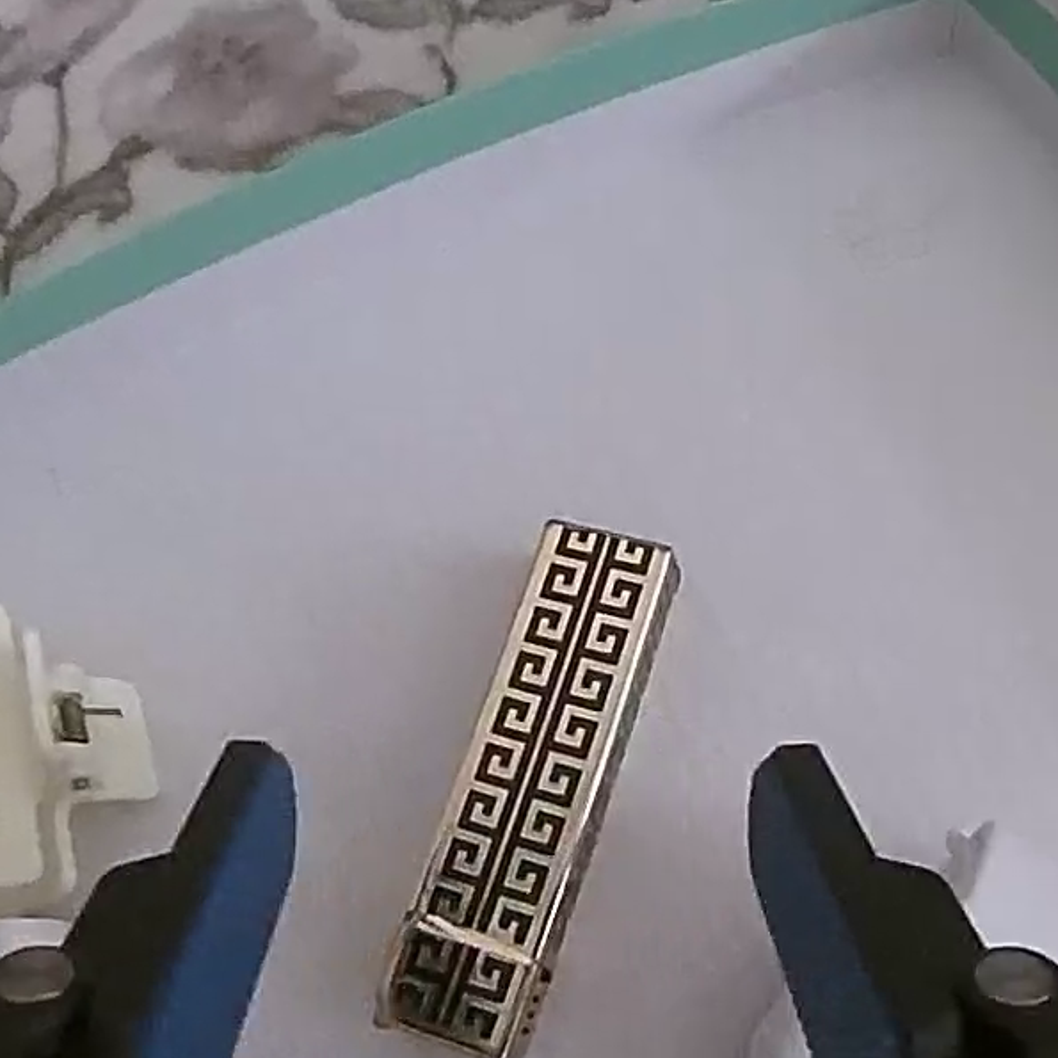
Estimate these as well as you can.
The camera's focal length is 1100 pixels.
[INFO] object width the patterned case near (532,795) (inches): 0.8
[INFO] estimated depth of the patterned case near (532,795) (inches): 5.8
